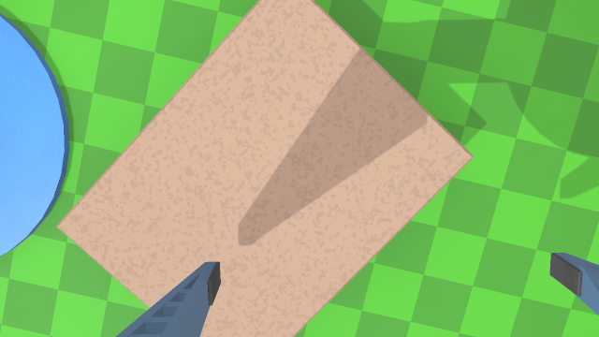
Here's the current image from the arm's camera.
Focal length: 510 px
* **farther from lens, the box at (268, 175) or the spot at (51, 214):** The spot at (51, 214)
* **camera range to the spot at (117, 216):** 16.4 cm
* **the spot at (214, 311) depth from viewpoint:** 16.8 cm
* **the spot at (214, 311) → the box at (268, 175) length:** 4.9 cm
